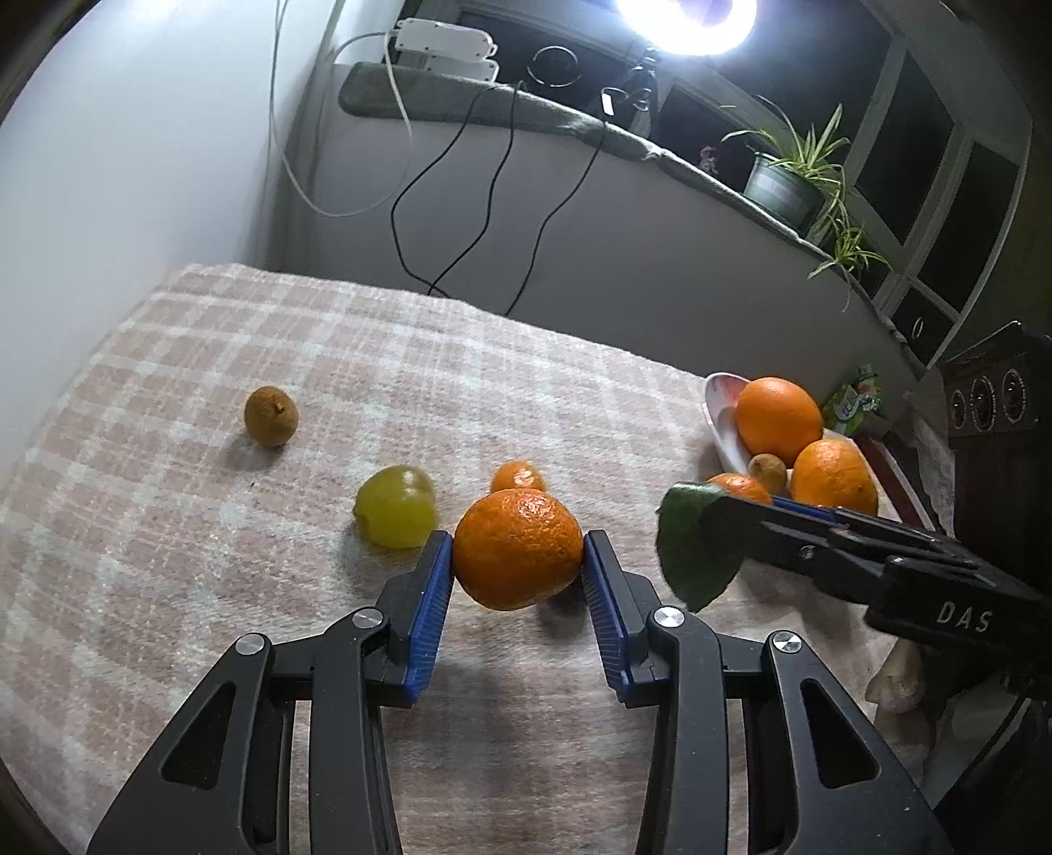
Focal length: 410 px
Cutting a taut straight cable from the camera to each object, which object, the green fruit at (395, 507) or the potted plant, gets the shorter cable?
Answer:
the green fruit
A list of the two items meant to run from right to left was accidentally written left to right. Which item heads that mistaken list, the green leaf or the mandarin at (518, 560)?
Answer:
the mandarin
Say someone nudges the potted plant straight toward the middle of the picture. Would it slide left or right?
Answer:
left
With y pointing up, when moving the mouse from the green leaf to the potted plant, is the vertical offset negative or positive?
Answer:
positive
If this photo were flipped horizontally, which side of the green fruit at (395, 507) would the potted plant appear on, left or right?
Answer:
left
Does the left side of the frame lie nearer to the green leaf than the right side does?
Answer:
no
